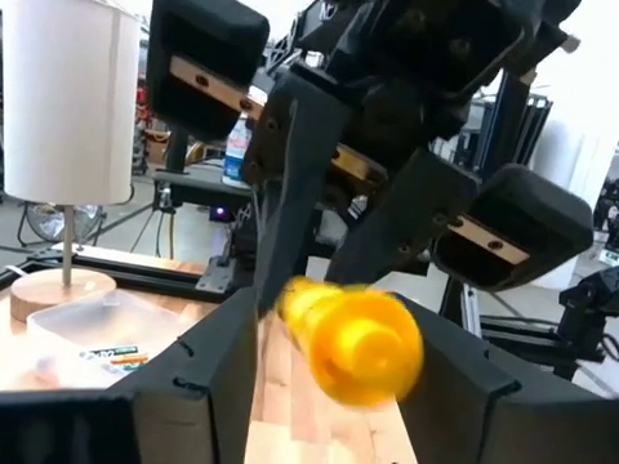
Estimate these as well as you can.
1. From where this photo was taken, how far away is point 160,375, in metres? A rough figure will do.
It's 0.06 metres away.
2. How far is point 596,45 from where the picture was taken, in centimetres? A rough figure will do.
Somewhere near 326 centimetres.
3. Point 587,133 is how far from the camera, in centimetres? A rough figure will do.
Roughly 335 centimetres from the viewpoint.
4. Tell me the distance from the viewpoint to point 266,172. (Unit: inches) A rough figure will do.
About 7 inches from the camera.
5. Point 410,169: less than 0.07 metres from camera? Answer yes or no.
no
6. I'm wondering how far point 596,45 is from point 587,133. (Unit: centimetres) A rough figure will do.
roughly 64 centimetres
